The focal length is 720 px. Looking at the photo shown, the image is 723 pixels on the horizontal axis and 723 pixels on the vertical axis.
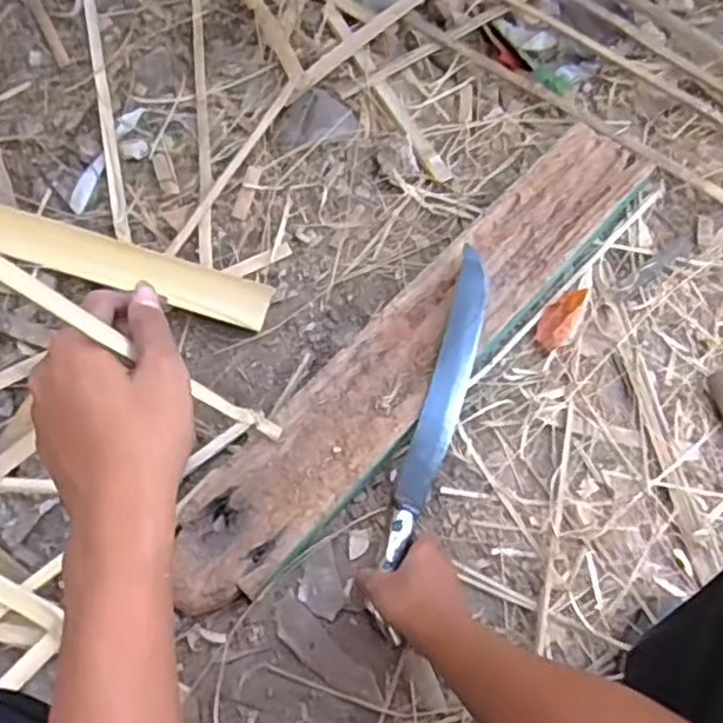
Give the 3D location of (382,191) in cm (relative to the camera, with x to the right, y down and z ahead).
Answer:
(2.5, -20.9, 88.6)

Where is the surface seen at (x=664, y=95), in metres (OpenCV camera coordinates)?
(0.383, -0.335, 0.912)

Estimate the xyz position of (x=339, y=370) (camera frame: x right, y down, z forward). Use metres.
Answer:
(-0.023, 0.009, 0.753)

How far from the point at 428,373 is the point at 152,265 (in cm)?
33.0

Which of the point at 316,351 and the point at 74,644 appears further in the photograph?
the point at 316,351

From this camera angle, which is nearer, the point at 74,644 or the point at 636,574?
the point at 74,644

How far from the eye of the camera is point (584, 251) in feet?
2.760

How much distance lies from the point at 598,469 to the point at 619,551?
0.279 ft

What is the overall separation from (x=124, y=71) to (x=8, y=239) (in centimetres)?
31.9

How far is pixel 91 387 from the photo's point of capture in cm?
34.2

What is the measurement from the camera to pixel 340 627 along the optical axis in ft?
2.253

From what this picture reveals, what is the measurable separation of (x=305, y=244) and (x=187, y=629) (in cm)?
44.0

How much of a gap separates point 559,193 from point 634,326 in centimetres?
17.3

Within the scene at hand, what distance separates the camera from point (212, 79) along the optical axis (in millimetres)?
958

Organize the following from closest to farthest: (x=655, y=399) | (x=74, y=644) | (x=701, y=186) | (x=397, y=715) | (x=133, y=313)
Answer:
(x=74, y=644) < (x=133, y=313) < (x=397, y=715) < (x=655, y=399) < (x=701, y=186)

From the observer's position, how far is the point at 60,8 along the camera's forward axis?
100.6 cm

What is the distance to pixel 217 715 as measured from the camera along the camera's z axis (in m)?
0.664

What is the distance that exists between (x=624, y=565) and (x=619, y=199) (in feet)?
1.345

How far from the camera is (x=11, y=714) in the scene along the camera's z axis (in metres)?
0.321

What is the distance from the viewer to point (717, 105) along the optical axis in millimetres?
926

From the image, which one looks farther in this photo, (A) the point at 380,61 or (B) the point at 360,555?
(A) the point at 380,61

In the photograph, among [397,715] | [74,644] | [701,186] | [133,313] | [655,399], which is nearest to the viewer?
[74,644]

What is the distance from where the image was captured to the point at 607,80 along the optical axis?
37.25 inches
